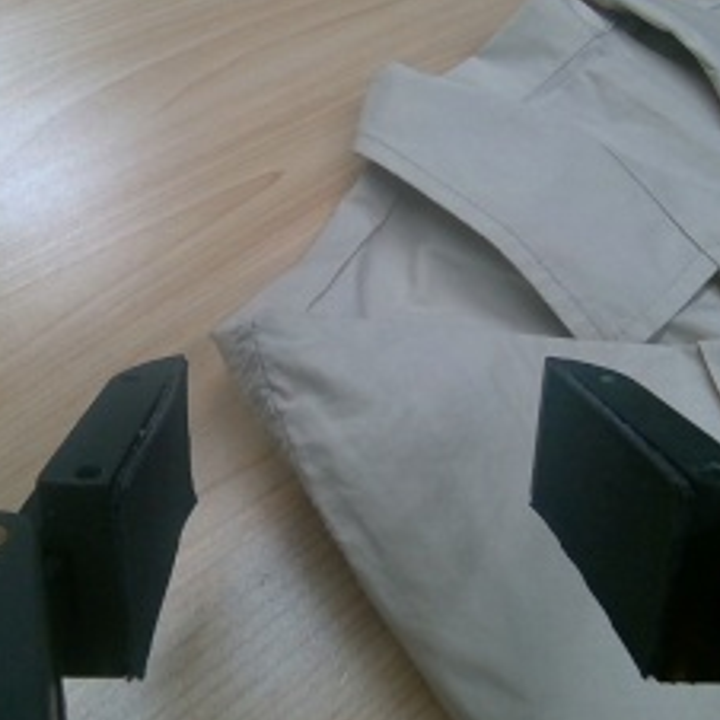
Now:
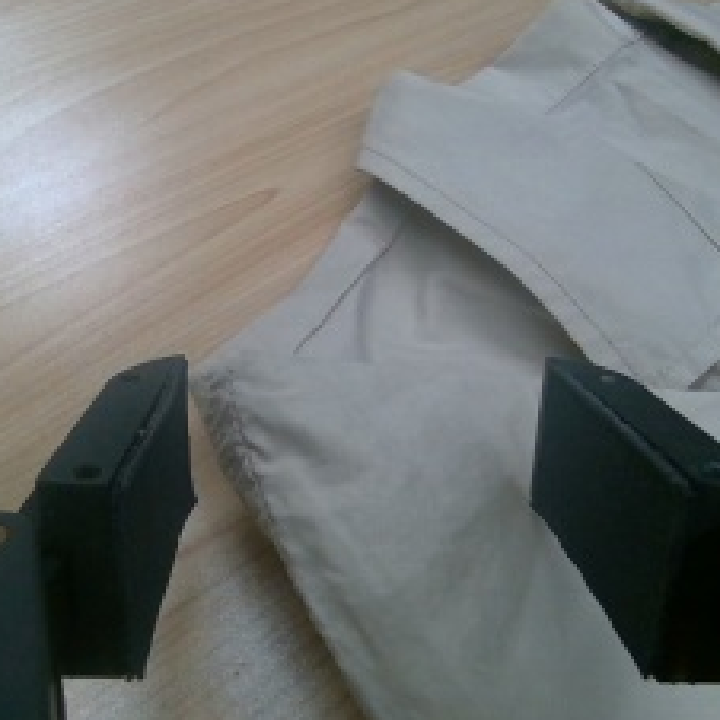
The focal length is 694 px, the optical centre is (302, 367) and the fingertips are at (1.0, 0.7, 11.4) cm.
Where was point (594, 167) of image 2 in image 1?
[565, 149]
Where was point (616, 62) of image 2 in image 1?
[588, 52]
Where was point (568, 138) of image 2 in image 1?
[543, 123]
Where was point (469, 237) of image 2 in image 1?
[455, 212]
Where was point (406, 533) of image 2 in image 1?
[406, 455]
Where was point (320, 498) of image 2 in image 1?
[333, 428]
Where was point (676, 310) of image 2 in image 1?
[636, 275]
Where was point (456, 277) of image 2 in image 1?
[443, 248]
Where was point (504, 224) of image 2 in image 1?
[486, 201]
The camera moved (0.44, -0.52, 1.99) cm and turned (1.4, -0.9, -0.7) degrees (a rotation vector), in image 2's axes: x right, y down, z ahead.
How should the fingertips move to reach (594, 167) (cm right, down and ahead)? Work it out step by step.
In image 1: (565, 149)
Lens distortion: small, but there's too little parallax to triangulate reliably
Depth by eye ≈ 15.6 cm
Right of the camera = (x − centre x) × depth ÷ focal length = (594 − 302) × 15.6 ÷ 694 = 6.6 cm
Down from the camera = (y − centre y) × depth ÷ focal length = (167 − 367) × 15.6 ÷ 694 = -4.5 cm
Offset = (right, down, depth) − fingertips = (6.6, -4.5, 15.6) − (1.0, 0.7, 11.4) = (5.6, -5.2, 4.2) cm
Between the fingers? no
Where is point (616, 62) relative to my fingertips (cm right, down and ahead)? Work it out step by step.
In image 1: (588, 52)
Lens distortion: small, but there's too little parallax to triangulate reliably
Depth by eye ≈ 20.1 cm
Right of the camera = (x − centre x) × depth ÷ focal length = (616 − 302) × 20.1 ÷ 694 = 9.1 cm
Down from the camera = (y − centre y) × depth ÷ focal length = (62 − 367) × 20.1 ÷ 694 = -8.8 cm
Offset = (right, down, depth) − fingertips = (9.1, -8.8, 20.1) − (1.0, 0.7, 11.4) = (8.1, -9.5, 8.7) cm
Between the fingers? no
